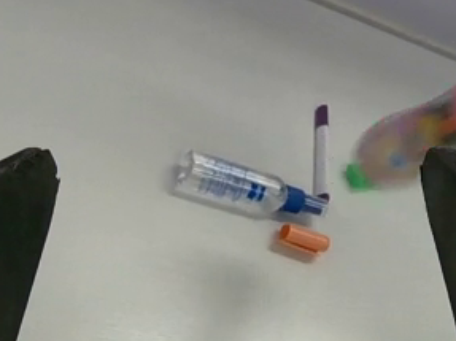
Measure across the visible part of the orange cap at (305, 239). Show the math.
Real span ≈ 4.3 cm
Edges: (280, 231), (328, 248)
Span in pixels = √((328 - 280)² + (248 - 231)²) = 51 px
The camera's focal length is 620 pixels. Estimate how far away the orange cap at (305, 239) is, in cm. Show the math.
Depth = focal length × real span / span in pixels = 620 × 4.3 / 51 = 52.3 cm
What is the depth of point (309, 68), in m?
0.69
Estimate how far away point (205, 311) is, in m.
0.45
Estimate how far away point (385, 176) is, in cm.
40.7
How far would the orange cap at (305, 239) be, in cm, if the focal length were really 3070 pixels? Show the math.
Depth = focal length × real span / span in pixels = 3070 × 4.3 / 51 = 258.8 cm
